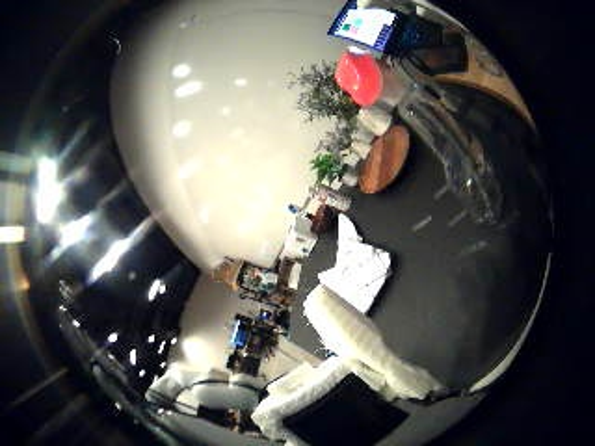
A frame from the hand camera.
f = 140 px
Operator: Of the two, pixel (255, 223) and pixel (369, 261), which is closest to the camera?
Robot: pixel (369, 261)
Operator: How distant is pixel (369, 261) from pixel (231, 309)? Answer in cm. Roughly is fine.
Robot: 533
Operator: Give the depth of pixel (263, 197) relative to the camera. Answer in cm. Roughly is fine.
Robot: 131
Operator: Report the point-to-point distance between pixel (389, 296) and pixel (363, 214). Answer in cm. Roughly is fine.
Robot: 31
